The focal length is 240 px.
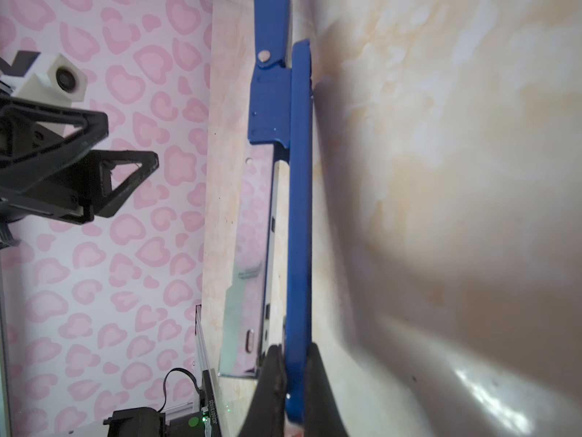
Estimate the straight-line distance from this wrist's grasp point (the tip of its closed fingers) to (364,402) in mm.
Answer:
41

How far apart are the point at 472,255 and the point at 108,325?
771 mm

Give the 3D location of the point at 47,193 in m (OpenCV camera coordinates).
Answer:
(-0.200, -0.019, 0.200)

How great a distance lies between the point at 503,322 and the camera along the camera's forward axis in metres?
0.062

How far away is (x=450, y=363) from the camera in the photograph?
0.240 ft

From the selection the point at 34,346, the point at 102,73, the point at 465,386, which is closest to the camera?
the point at 465,386

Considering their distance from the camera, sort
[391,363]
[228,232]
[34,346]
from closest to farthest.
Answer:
[391,363] → [228,232] → [34,346]

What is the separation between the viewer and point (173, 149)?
594 mm

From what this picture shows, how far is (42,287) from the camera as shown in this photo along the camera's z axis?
535mm

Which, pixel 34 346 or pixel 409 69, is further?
pixel 34 346

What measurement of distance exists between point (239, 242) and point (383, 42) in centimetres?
9.5

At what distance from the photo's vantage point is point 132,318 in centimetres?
62.4

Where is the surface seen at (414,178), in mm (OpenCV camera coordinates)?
(43, -13, 84)

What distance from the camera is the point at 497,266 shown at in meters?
0.063

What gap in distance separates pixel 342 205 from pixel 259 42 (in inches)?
3.33

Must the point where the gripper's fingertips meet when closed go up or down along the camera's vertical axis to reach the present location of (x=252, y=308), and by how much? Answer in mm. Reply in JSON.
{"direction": "up", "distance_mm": 19}

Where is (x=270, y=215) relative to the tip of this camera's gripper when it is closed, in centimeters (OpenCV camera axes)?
(-0.8, -5.2, 0.5)

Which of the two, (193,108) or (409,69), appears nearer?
(409,69)

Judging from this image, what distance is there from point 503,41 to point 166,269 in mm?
709

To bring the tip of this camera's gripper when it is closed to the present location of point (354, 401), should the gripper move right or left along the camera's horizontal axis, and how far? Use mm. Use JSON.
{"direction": "right", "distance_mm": 29}

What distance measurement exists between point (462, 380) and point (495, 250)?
3.7cm

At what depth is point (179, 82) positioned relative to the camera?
0.574 m

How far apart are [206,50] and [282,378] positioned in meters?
0.690

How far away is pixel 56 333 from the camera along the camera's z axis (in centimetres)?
56.2

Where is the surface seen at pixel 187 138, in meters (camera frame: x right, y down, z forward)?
(-0.255, -0.184, 0.603)

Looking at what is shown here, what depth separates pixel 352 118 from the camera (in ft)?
0.372
